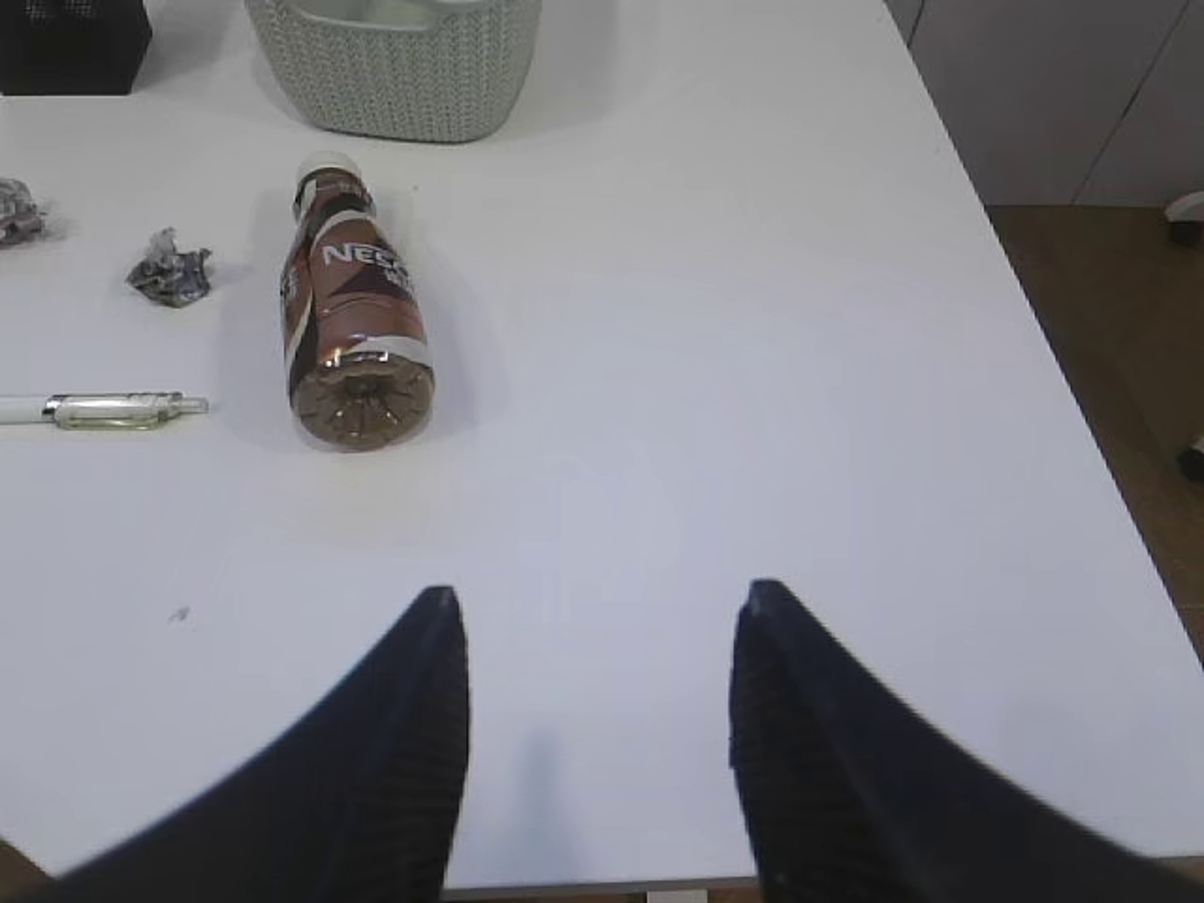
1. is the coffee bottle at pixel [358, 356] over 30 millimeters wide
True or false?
True.
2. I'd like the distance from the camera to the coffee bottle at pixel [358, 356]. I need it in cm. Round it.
36 centimeters.
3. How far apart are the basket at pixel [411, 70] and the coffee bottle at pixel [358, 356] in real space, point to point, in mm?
204 millimeters.
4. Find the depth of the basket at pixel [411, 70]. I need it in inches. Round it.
19 inches.
